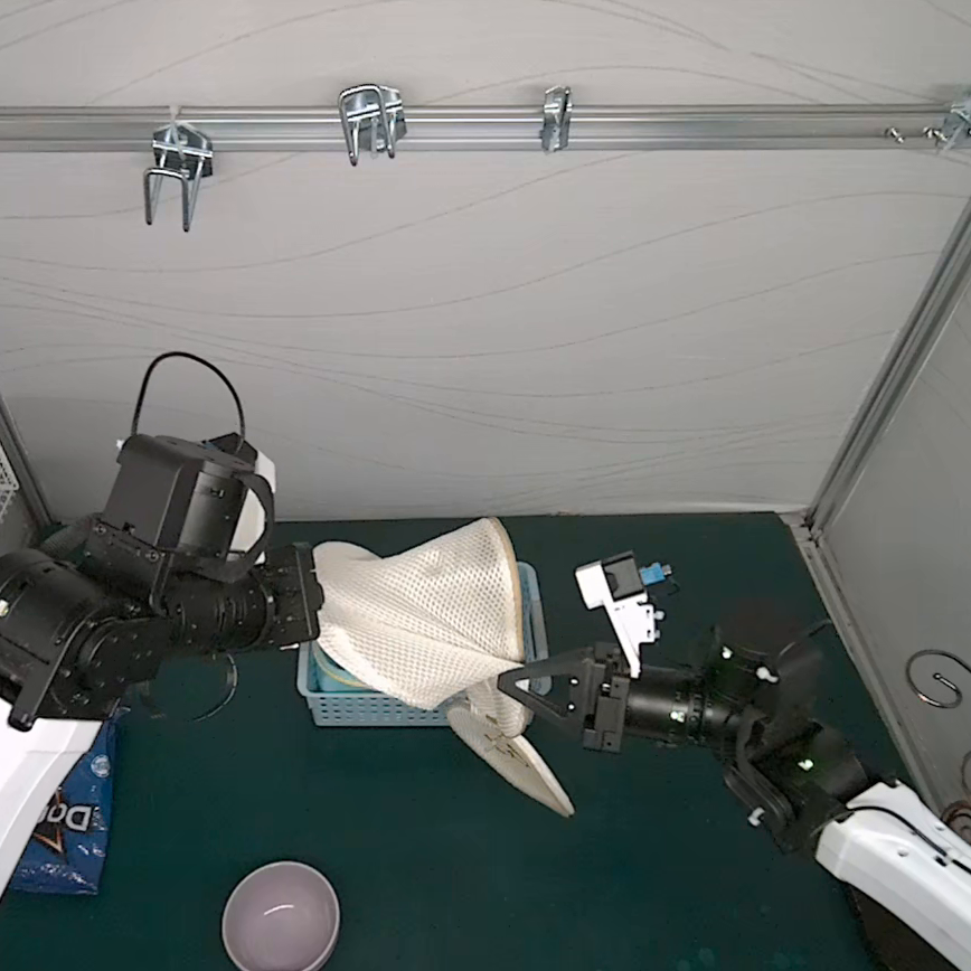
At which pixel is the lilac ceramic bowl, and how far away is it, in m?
(282, 921), 0.854 m
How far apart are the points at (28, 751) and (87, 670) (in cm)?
4.5
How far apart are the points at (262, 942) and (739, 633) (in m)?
0.565
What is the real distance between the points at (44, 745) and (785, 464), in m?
1.129
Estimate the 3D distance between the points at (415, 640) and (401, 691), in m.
0.042
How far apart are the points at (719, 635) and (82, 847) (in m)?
0.698
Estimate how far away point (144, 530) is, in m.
0.425
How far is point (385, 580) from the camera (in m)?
0.660
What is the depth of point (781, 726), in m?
0.568
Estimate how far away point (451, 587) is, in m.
0.666
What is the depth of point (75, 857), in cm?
88.9
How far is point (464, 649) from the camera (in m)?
0.661
